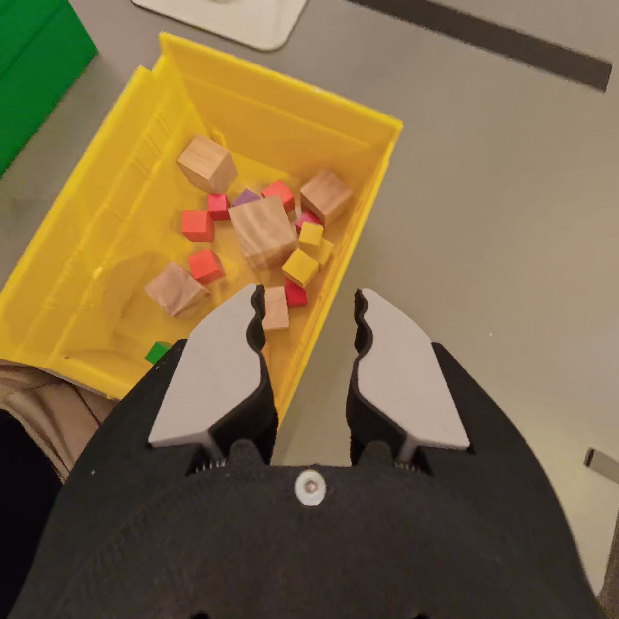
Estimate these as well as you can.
Operator: Could you estimate how far the tan sleeve located at column 40, row 408 is from the camera in millimeters?
Robot: From where the picture was taken, the tan sleeve located at column 40, row 408 is about 298 millimeters away.
Operator: Could you estimate how far the yellow box located at column 254, row 110 is from the camera in millimeters?
Robot: From where the picture was taken, the yellow box located at column 254, row 110 is about 241 millimeters away.
Operator: Could you estimate how far point column 247, row 159 is from the camera in millimeters?
Robot: From where the picture was taken, point column 247, row 159 is about 307 millimeters away.
Operator: Could you estimate how far point column 11, row 410 is from the camera in millimeters?
Robot: From where the picture was taken, point column 11, row 410 is about 284 millimeters away.
